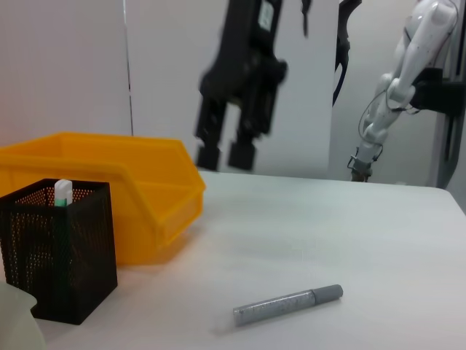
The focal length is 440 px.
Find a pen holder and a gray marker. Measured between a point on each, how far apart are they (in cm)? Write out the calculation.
Pen holder: at (57, 248), depth ≈ 37.7 cm
Gray marker: at (253, 313), depth ≈ 39.5 cm
Offset across the image ≈ 17.7 cm
Depth offset = 39.5 - 37.7 = 1.8 cm
Total distance = sqrt(offset across the image^2 + depth offset^2) = sqrt(17.7^2 + 1.8^2) = 17.8 cm
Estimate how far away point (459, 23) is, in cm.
183.3
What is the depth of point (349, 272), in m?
0.490
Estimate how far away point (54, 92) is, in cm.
68.2
